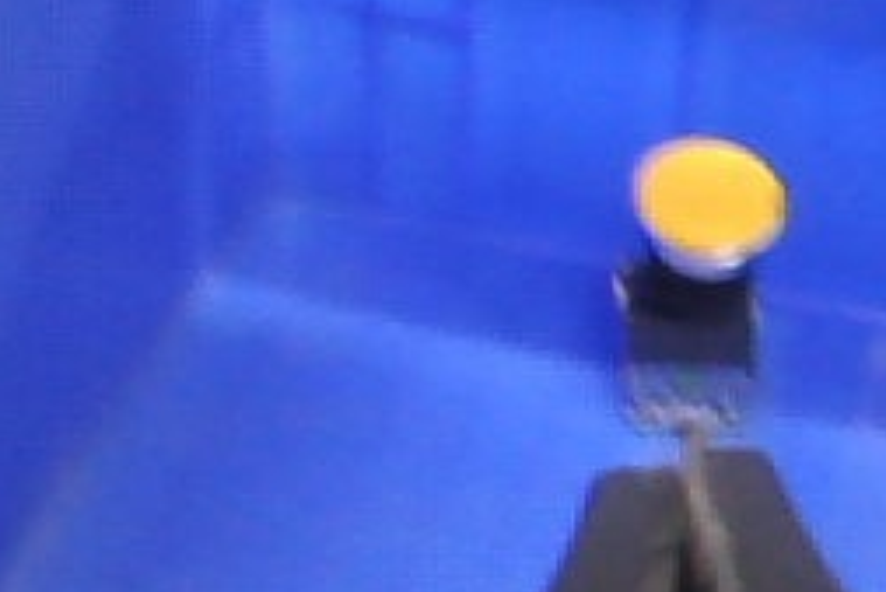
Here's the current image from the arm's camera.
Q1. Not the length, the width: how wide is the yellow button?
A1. Probably around 3.7 centimetres.

